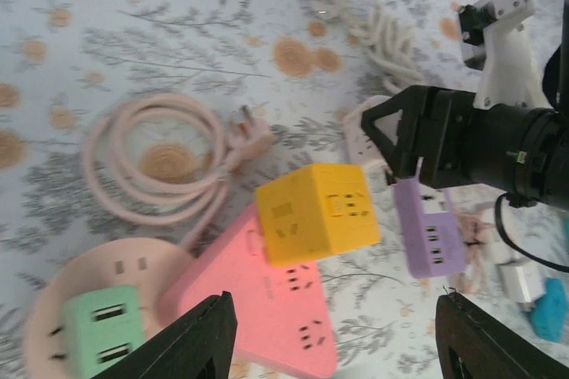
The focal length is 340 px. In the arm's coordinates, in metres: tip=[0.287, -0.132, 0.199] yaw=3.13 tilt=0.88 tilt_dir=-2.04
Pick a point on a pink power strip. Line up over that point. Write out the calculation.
Pink power strip: at (283, 335)
Where the gripper would land: (215, 306)
Error right in the picture ≈ 0.040 m
Error up in the picture ≈ -0.019 m
Picture right, in the arm's axes = (cos(yaw), sin(yaw)) = (cos(3.13), sin(3.13)) = (-1.000, 0.012)
Picture up, in the arm's axes = (-sin(yaw), cos(yaw)) = (-0.012, -1.000)
Move = error right * picture right + error up * picture up = 0.040 * (-1.000, 0.012) + (-0.019) * (-0.012, -1.000) = (-0.040, 0.019) m
Target = tip + move = (0.287, -0.132) + (-0.040, 0.019) = (0.247, -0.113) m
Distance to move = sqrt((-0.040)^2 + 0.019^2) = 0.044 m
Lined up before moving (within 0.02 m)? 0.044 >= 0.02, so no
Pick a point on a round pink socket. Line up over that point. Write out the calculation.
Round pink socket: at (141, 262)
Where the gripper would land: (215, 306)
Error right in the picture ≈ -0.054 m
Error up in the picture ≈ 0.026 m
Picture right, in the arm's axes = (cos(yaw), sin(yaw)) = (cos(3.13), sin(3.13)) = (-1.000, 0.012)
Picture up, in the arm's axes = (-sin(yaw), cos(yaw)) = (-0.012, -1.000)
Move = error right * picture right + error up * picture up = -0.054 * (-1.000, 0.012) + 0.026 * (-0.012, -1.000) = (0.054, -0.027) m
Target = tip + move = (0.287, -0.132) + (0.054, -0.027) = (0.341, -0.159) m
Distance to move = sqrt(0.054^2 + (-0.027)^2) = 0.060 m
Lined up before moving (within 0.02 m)? 0.060 >= 0.02, so no
